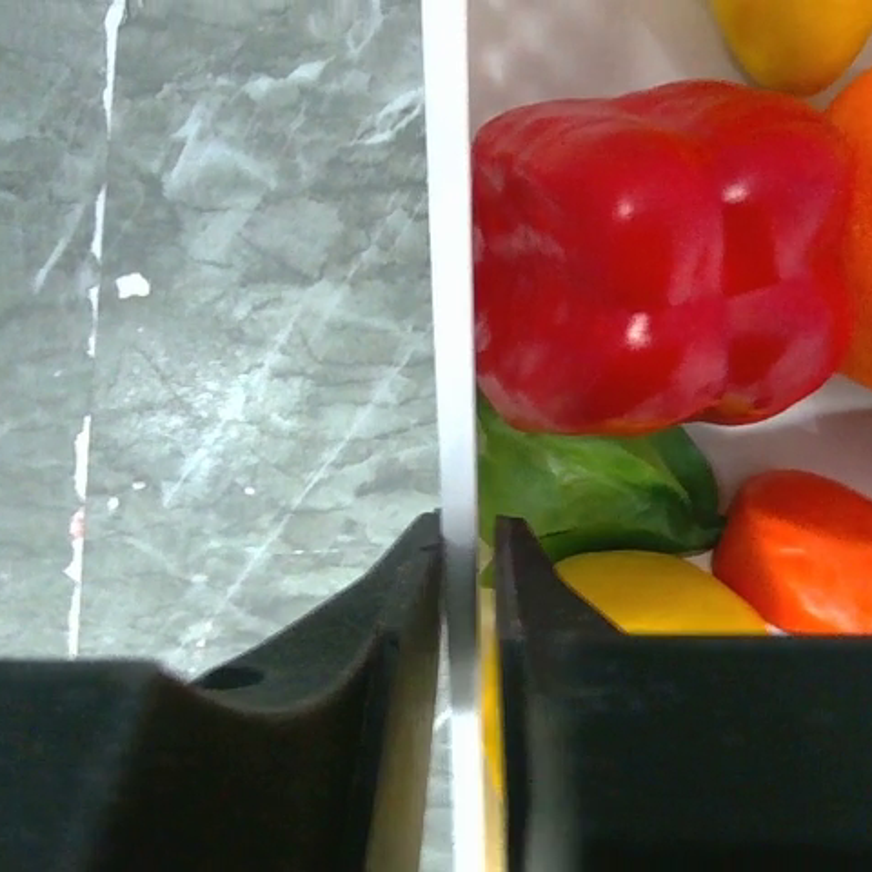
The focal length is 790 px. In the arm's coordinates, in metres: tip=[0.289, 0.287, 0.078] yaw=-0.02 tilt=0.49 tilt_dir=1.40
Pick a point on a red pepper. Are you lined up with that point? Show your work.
Red pepper: at (662, 191)
Spot straight below the gripper: (472, 531)
Error right in the picture ≈ 0.029 m
Error up in the picture ≈ 0.063 m
Picture right, in the arm's axes = (cos(yaw), sin(yaw)) = (cos(-0.02), sin(-0.02)) = (1.000, -0.020)
Picture up, in the arm's axes = (-sin(yaw), cos(yaw)) = (0.020, 1.000)
Move = error right × picture right + error up × picture up = 0.029 × (1.000, -0.020) + 0.063 × (0.020, 1.000) = (0.030, 0.062) m
Target = tip + move = (0.289, 0.287) + (0.030, 0.062) = (0.319, 0.349) m
Length of the move = √(0.030² + 0.062²) = 0.069 m
Lined up (within 0.02 m)? 0.069 ≥ 0.02, so no
